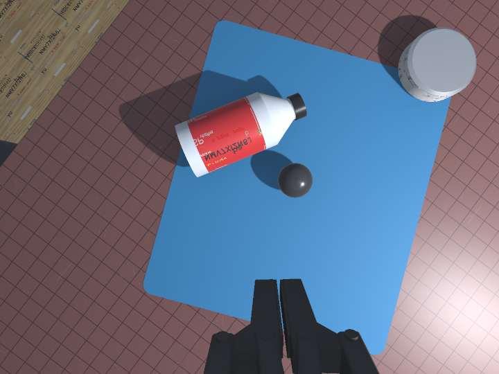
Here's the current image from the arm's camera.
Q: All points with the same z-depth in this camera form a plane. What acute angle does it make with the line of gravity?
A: 89 deg
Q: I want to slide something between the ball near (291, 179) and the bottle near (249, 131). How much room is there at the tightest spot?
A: 2.8 cm
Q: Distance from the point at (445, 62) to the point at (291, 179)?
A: 23.5 cm
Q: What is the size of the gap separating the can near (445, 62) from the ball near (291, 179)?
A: 16.6 cm
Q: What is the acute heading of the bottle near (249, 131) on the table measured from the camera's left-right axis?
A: 22 deg
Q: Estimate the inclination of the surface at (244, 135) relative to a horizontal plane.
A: 23 deg
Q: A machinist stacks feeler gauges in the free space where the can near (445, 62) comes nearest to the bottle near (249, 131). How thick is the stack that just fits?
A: 13.7 cm
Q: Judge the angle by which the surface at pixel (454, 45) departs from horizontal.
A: 0 deg
